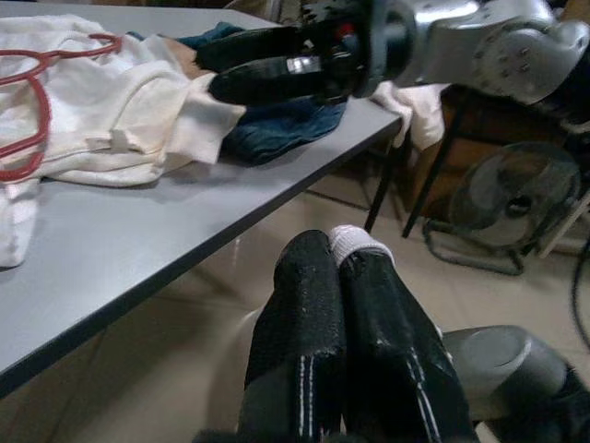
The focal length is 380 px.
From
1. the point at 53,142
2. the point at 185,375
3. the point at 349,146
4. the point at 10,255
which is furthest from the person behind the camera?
the point at 185,375

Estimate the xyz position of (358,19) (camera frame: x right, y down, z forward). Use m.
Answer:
(0.039, -0.131, 0.240)

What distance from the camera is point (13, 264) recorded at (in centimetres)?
20.6

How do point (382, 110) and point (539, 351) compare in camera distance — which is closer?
point (539, 351)

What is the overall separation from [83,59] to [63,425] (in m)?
0.811

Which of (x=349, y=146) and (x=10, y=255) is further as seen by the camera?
(x=349, y=146)

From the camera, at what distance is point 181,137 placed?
30.5 cm

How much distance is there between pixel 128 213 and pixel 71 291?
7.4cm

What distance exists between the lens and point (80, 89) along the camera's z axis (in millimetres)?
352

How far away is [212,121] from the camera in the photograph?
32.8 centimetres

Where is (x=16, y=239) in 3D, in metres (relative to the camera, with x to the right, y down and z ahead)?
(-0.164, 0.010, 0.214)

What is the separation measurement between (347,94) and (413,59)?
5.7 centimetres

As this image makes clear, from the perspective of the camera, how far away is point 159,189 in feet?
0.962

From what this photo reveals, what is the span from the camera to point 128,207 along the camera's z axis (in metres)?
0.270

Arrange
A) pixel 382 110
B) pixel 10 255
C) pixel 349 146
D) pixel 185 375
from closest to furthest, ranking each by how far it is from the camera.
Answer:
pixel 10 255
pixel 349 146
pixel 382 110
pixel 185 375

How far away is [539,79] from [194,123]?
26.8cm

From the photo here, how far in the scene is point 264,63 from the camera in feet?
0.754

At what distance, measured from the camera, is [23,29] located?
425 millimetres

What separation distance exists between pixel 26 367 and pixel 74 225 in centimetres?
9.7

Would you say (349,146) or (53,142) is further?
(349,146)

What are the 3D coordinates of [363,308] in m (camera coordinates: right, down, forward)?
(0.011, 0.015, 0.064)

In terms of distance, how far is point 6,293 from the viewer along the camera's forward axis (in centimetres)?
19.5

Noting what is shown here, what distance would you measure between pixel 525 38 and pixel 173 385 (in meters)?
0.969
